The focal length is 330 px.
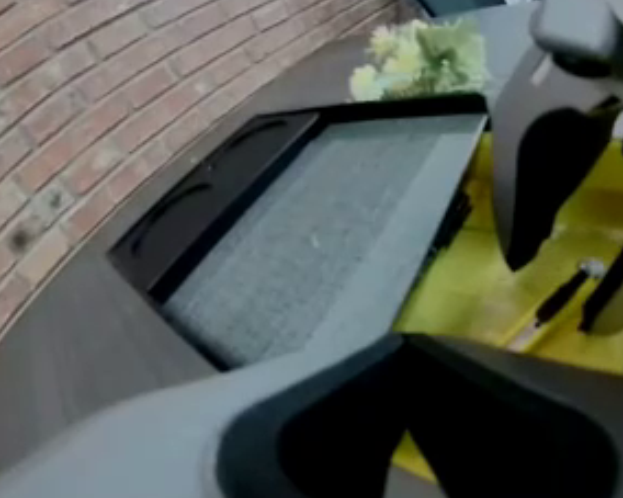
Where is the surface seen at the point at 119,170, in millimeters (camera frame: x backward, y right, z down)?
(-637, -392, -142)

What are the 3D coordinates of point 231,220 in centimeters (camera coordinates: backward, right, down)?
(-24.3, -5.8, -1.9)

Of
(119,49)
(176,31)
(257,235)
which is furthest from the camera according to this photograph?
(176,31)

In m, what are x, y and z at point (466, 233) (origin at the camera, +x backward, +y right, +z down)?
(-0.206, 0.102, -0.008)

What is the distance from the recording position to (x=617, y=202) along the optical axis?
0.156 m

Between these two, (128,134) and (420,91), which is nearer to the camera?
(420,91)

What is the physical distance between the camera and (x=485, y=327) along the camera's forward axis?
0.544 ft

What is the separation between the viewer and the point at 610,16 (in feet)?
0.145

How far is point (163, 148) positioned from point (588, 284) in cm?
75.0

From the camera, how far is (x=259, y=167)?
25.8cm

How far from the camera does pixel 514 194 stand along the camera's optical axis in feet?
0.440

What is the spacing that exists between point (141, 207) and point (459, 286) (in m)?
0.572

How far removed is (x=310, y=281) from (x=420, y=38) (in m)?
0.239

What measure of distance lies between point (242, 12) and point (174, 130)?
0.338 m

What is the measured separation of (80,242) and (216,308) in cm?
58.5

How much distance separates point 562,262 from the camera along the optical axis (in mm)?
161

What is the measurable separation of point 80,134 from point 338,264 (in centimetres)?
64.5

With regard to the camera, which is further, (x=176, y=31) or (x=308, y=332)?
(x=176, y=31)

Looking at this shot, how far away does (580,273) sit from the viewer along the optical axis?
0.457 ft

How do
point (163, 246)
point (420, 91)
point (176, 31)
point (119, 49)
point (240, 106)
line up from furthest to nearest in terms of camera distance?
point (240, 106) → point (176, 31) → point (119, 49) → point (420, 91) → point (163, 246)

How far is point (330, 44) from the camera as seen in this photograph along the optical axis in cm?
82.4

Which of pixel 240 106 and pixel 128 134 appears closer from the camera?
pixel 128 134

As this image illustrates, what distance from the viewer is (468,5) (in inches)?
30.83
